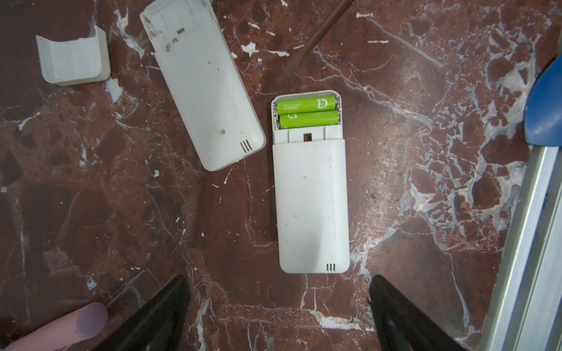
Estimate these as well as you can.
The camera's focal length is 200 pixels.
How much lateral travel brings the tool tip in line with the white remote control near (310,197), in centimeters?
right by 2.4
Along the gripper frame's vertical axis, how far is the white remote control near (310,197) from where the gripper points, in centimeters?
up by 0.8
